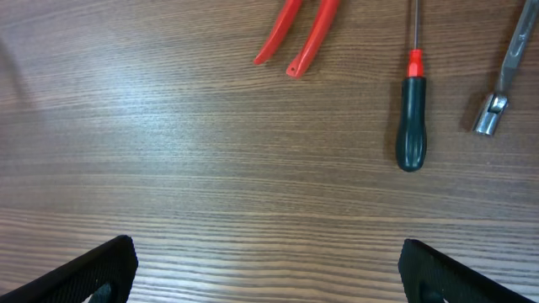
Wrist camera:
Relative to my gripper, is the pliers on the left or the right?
right

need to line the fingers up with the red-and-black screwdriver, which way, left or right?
right

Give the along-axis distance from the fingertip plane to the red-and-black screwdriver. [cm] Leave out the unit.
13.3

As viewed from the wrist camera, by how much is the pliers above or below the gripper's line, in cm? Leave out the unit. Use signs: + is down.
-4.1

